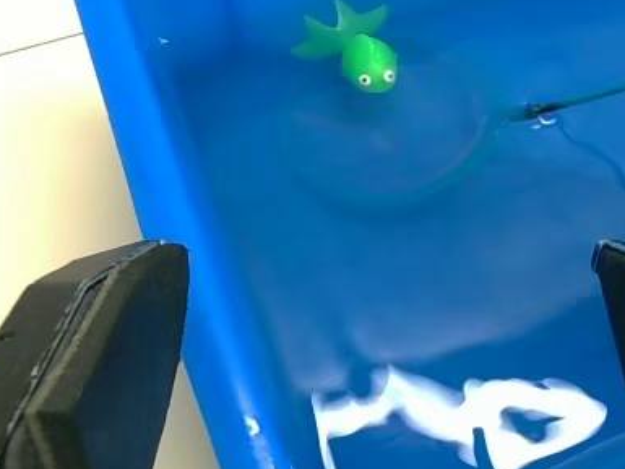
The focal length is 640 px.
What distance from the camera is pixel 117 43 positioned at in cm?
13.9

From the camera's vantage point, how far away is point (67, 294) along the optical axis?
0.07m

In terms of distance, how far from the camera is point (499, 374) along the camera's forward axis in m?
0.15

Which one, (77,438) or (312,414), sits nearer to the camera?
(77,438)

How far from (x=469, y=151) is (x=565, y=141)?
29mm

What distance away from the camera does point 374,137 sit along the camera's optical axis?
7.50 inches

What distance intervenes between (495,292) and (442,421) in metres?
0.04

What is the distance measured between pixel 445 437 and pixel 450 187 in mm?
71

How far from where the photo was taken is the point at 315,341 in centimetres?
16.2

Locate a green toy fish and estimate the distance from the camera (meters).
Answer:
(357, 52), 0.193 meters

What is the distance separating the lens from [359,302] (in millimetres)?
166

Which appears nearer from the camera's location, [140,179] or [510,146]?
[140,179]

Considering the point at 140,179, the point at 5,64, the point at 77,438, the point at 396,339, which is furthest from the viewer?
the point at 5,64

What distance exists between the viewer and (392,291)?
16.7 cm

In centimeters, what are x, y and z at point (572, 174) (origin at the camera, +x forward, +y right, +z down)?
(18.0, 7.5, -1.7)

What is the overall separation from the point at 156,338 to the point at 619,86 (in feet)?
0.55

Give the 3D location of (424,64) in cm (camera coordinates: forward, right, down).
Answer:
(20.0, 3.5, -5.3)

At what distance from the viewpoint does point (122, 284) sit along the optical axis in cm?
7.5
